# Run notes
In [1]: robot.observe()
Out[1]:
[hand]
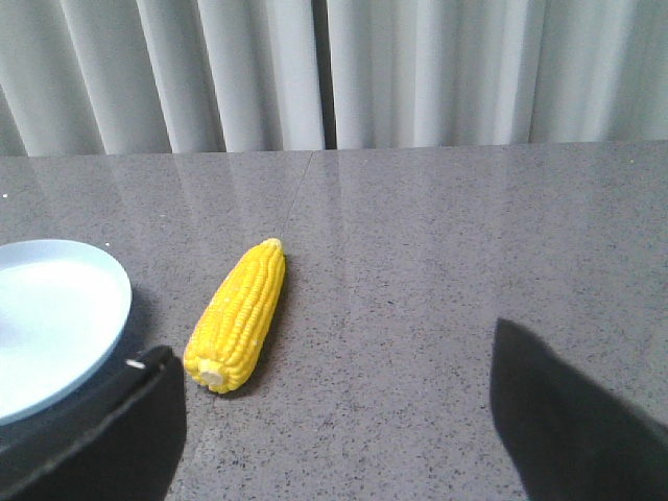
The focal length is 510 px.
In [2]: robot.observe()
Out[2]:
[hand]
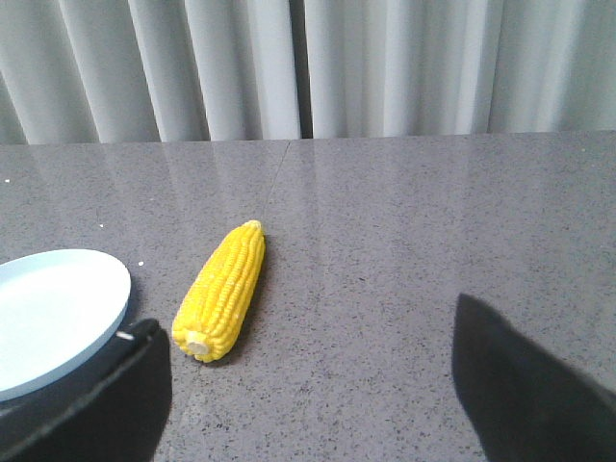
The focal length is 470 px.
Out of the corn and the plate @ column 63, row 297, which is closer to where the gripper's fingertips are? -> The corn
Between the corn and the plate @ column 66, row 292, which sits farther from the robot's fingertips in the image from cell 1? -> The plate
